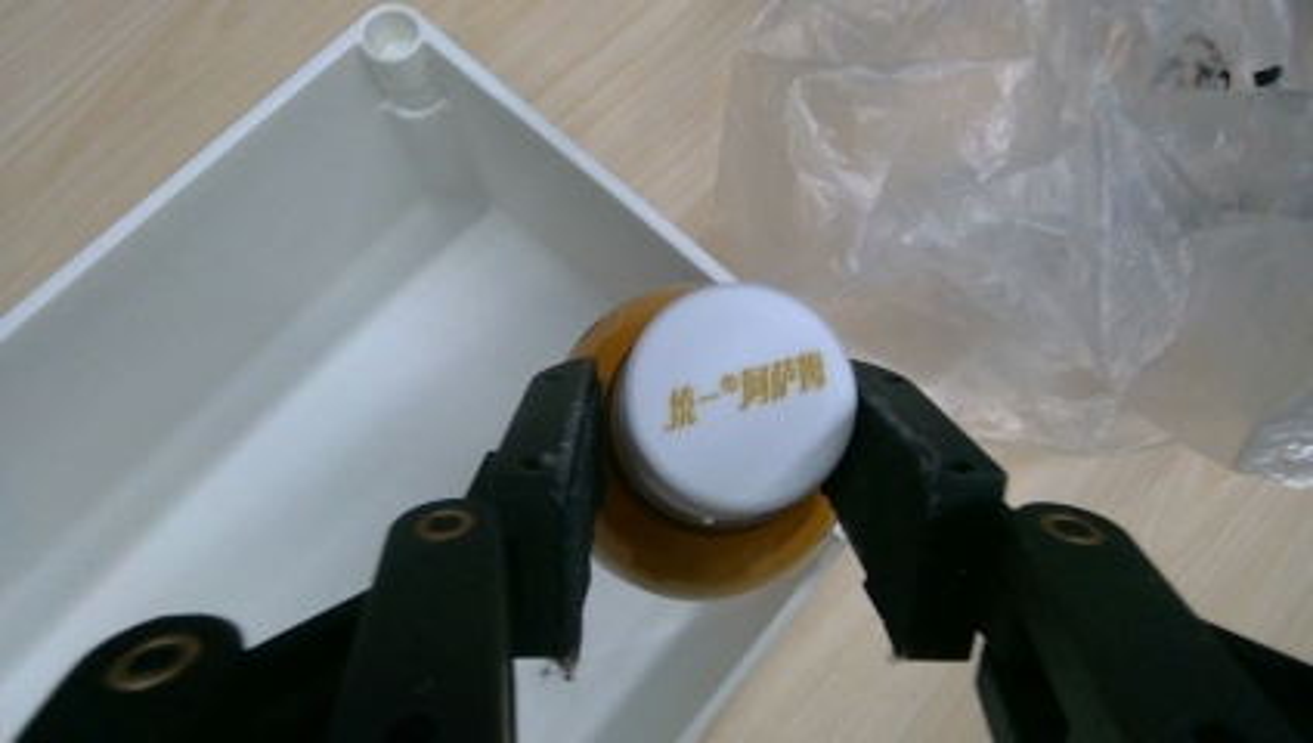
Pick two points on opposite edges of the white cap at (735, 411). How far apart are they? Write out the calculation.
Real span ≈ 3.0 cm
Opposite edges: (679, 298), (783, 506)
Span in pixels = √((783 - 679)² + (506 - 298)²) = 233 px
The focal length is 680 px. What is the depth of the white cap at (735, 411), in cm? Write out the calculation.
Depth = focal length × real span / span in pixels = 680 × 3.0 / 233 = 8.8 cm
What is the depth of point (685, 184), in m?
0.272
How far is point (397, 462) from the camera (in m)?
0.244
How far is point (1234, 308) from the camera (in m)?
0.144
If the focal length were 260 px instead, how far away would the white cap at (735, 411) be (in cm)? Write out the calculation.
Depth = focal length × real span / span in pixels = 260 × 3.0 / 233 = 3.3 cm
